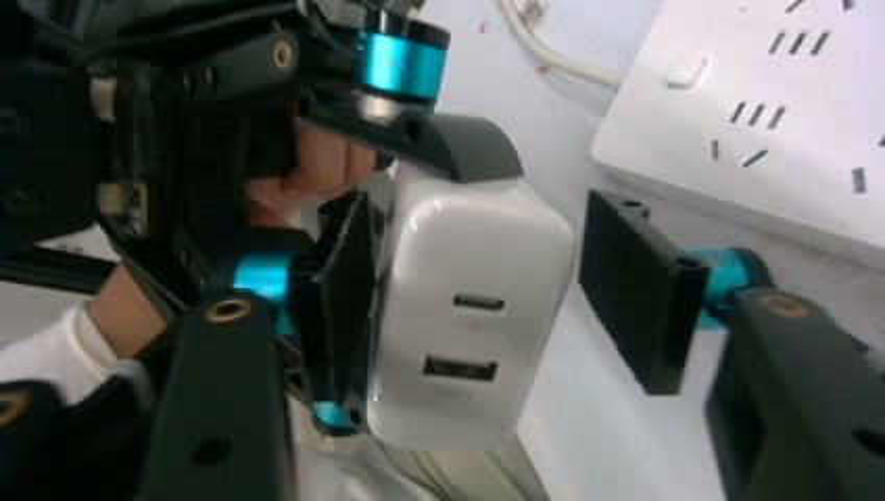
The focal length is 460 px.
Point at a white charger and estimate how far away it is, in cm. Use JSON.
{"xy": [476, 255], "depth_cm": 6.0}
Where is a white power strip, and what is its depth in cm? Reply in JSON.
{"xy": [742, 130], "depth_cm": 15.4}
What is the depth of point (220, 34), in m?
0.095
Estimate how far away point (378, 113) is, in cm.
7.2
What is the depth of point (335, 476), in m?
0.399
